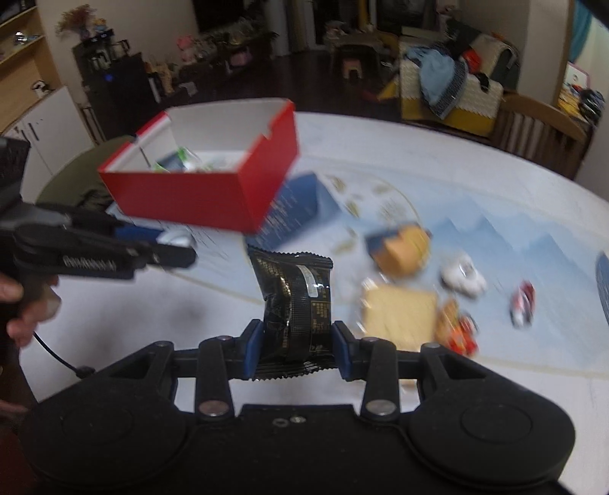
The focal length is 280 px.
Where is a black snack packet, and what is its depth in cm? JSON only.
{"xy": [295, 305], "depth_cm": 13.7}
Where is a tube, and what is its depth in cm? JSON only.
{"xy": [523, 303], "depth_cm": 25.4}
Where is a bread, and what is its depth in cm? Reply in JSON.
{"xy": [400, 316], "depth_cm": 27.0}
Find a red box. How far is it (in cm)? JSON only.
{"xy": [198, 198], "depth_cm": 35.2}
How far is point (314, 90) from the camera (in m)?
2.544
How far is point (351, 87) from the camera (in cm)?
254.4
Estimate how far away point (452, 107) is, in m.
1.411
